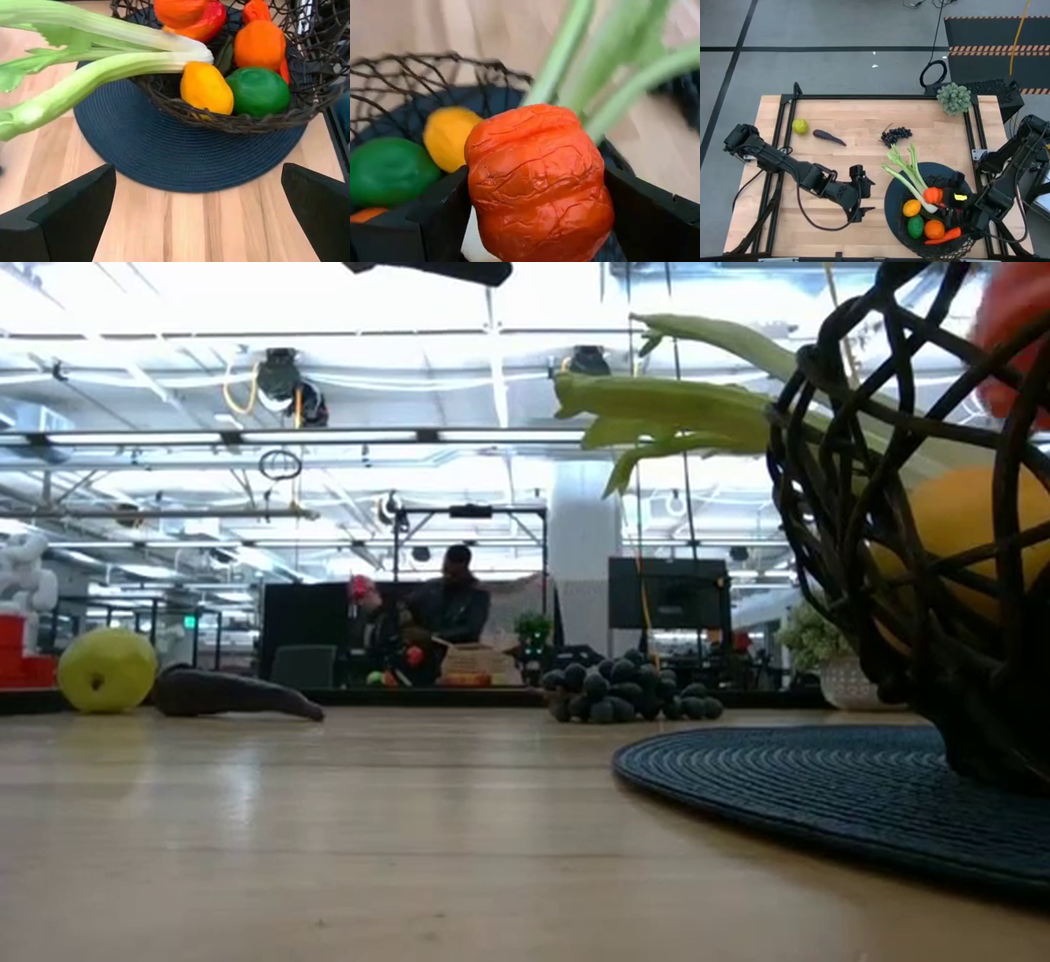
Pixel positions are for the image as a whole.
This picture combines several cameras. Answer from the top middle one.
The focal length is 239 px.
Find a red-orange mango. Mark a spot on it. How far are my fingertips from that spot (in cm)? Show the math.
Where the fingertips would meet: at (535, 174), depth ~ 10.9 cm
Red-orange mango: at (537, 176), depth ~ 8.1 cm
Ahead = object depth - fingertip depth = 8.1 - 10.9 = -2.8 cm
Right of the fingertips ~ -0.2 cm
Down from the fingertips ~ -0.4 cm
Distance = sqrt(ahead**2 + right**2 + down**2) = sqrt((-2.8)**2 + (-0.2)**2 + (-0.4)**2) = 2.8 cm
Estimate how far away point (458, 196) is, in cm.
8.3
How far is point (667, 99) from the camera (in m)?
0.355
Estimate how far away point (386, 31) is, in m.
0.329
